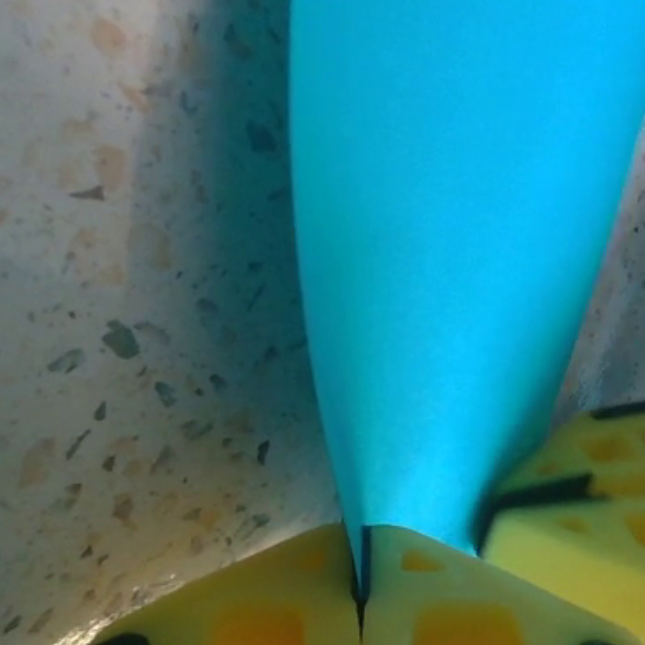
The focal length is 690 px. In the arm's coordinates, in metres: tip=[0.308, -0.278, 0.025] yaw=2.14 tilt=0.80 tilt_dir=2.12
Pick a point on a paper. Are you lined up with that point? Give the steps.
Paper: at (460, 190)
Going straight down, the gripper lands at: (293, 508)
Error right in the picture ≈ 0.034 m
Error up in the picture ≈ 0.042 m
Picture right, in the arm's axes = (cos(yaw), sin(yaw)) = (cos(2.14), sin(2.14)) = (-0.539, 0.842)
Picture up, in the arm's axes = (-sin(yaw), cos(yaw)) = (-0.842, -0.539)
Move = error right · picture right + error up · picture up = 0.034 · (-0.539, 0.842) + 0.042 · (-0.842, -0.539) = (-0.054, 0.006) m
Target = tip + move = (0.308, -0.278) + (-0.054, 0.006) = (0.254, -0.272) m
Distance to move = √((-0.054)² + 0.006²) = 0.054 m
Lined up (within 0.02 m)? 0.054 ≥ 0.02, so no
